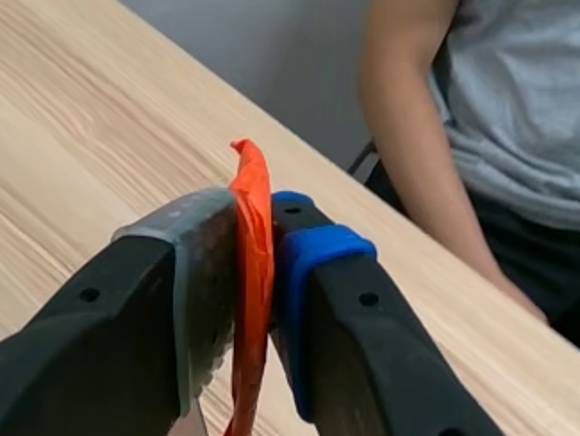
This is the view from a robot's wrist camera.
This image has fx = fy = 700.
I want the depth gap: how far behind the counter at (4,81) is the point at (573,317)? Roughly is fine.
10in
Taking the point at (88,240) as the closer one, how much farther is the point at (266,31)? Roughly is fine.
21in
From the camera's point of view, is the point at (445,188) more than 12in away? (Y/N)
Y
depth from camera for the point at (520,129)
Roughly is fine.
30in
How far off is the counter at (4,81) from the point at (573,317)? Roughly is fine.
25in
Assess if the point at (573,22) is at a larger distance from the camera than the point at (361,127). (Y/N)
N
